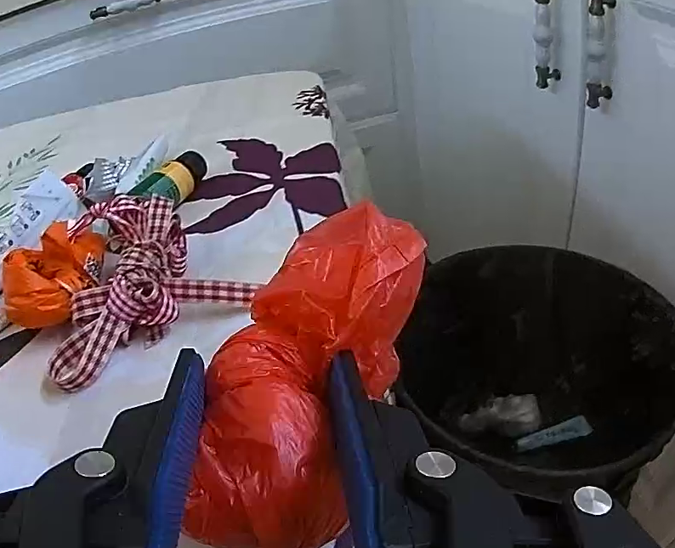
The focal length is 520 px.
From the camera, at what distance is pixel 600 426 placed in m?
0.48

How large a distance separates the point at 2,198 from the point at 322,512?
34.7 cm

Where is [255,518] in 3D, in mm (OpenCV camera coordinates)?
(-15, 50, 98)

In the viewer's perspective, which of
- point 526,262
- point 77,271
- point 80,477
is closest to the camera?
point 80,477

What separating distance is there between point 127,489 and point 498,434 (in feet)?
1.55

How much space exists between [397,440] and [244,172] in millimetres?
239

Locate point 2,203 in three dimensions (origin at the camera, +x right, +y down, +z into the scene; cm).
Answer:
(-24.0, -4.9, 32.1)

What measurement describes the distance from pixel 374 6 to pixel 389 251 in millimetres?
751

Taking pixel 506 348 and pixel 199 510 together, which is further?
pixel 506 348

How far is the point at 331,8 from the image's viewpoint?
0.74m

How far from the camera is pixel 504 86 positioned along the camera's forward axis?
616 mm

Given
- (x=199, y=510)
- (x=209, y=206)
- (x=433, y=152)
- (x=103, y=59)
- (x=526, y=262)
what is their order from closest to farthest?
(x=199, y=510) → (x=209, y=206) → (x=526, y=262) → (x=103, y=59) → (x=433, y=152)

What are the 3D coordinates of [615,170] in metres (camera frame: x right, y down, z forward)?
(0.292, -0.101, 0.485)

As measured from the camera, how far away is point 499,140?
674 millimetres

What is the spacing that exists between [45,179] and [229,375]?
0.663 feet

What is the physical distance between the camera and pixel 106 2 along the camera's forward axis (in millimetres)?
606

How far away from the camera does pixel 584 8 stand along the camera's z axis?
1.418 feet

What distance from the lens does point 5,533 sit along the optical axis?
0.199 ft

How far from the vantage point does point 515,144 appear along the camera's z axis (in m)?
0.64

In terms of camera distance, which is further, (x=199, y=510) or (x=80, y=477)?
(x=199, y=510)

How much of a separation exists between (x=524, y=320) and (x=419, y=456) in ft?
1.55

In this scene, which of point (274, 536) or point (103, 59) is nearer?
point (274, 536)

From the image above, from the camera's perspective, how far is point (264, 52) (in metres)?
0.74
